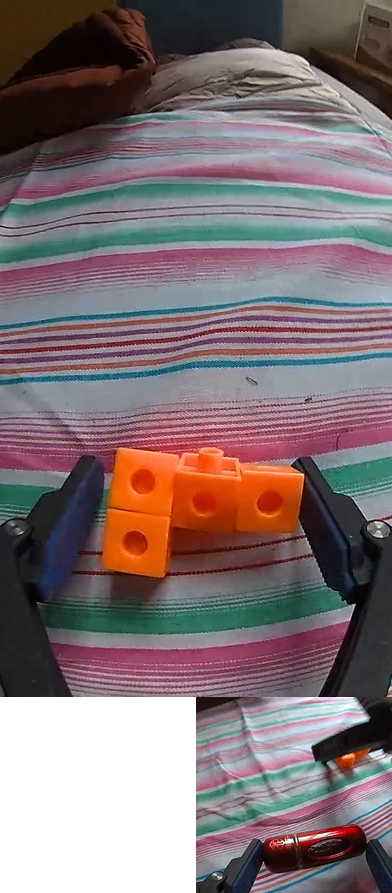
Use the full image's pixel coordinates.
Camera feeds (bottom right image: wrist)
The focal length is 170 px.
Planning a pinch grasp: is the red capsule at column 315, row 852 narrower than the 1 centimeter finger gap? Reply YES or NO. NO.
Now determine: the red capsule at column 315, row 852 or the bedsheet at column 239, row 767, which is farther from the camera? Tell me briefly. The bedsheet is the farther one.
